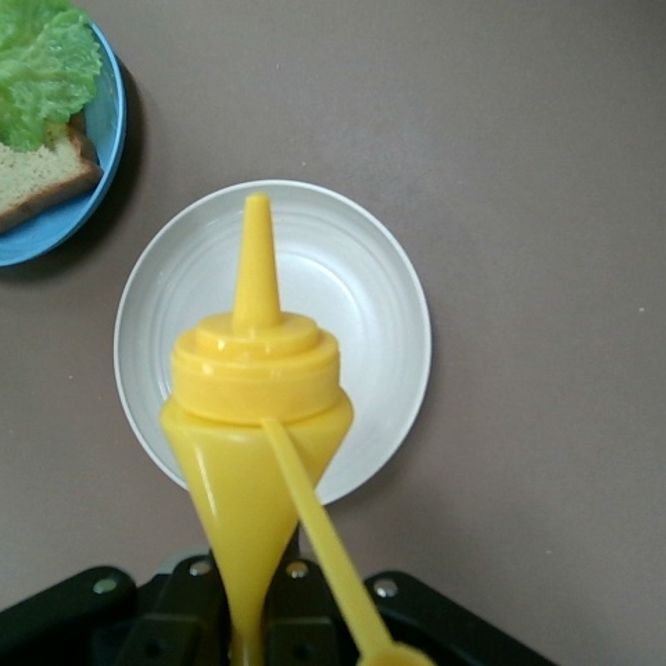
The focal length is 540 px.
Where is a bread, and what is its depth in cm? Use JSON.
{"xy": [9, 186], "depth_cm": 37.9}
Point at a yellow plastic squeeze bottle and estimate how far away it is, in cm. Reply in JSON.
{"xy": [258, 361], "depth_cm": 11.2}
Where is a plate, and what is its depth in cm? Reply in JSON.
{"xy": [347, 276], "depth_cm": 32.4}
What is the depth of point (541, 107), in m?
0.309
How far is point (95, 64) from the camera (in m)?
0.359
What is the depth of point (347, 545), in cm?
32.2
